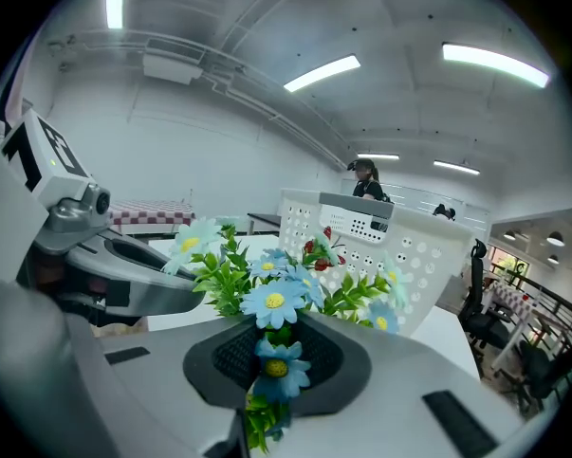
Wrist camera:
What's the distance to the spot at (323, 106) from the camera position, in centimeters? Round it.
Depth: 309 cm.
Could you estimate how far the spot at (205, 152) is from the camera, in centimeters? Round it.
Estimated at 241 cm.
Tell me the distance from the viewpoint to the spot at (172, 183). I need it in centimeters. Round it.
217 cm from the camera.
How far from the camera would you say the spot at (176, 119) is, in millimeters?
Roughly 1872 mm.
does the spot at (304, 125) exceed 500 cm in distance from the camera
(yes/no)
no
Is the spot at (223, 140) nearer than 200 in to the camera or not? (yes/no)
yes
